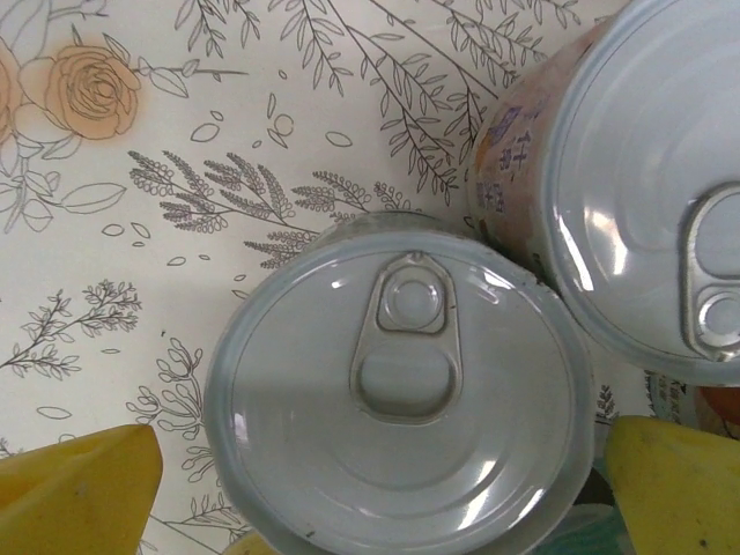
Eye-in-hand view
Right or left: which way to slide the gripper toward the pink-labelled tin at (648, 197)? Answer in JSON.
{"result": "right"}
